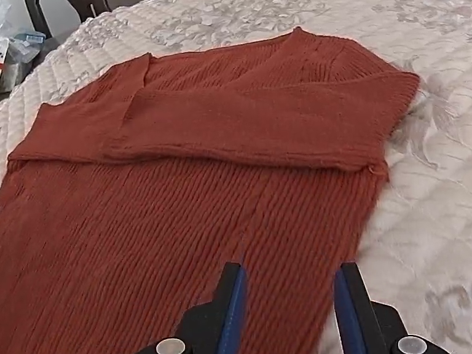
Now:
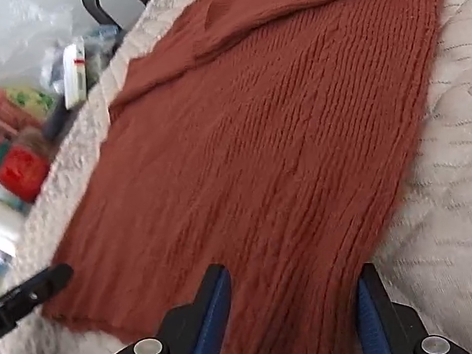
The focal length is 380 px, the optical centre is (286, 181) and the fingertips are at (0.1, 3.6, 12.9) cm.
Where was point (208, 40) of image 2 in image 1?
[121, 142]
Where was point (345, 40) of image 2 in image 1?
[257, 235]
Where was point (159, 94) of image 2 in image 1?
[60, 174]
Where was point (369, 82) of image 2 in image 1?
[270, 306]
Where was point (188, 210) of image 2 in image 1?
out of view
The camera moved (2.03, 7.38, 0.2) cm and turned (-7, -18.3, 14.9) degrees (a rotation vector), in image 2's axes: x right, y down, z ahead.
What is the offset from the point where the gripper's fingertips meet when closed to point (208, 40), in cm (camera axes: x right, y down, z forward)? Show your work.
Same point in image 1: (121, 142)
Lens distortion: too large to triangulate
Depth by eye ≈ 29.5 cm
Right of the camera ≈ -6.5 cm
Down from the camera ≈ -11.7 cm
Offset = (right, down, depth) - fingertips = (-6.5, -11.7, 29.5) - (0.1, 3.6, 12.9) = (-6.6, -15.3, 16.6) cm
If I closed now, would that point be between the fingertips? no
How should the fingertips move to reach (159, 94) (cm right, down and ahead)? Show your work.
Same point in image 1: (60, 174)
Lens distortion: too large to triangulate
Depth by eye ≈ 32.3 cm
Right of the camera ≈ -11.5 cm
Down from the camera ≈ -7.8 cm
Offset = (right, down, depth) - fingertips = (-11.5, -7.8, 32.3) - (0.1, 3.6, 12.9) = (-11.6, -11.4, 19.4) cm
If I closed now, would that point be between the fingertips? no
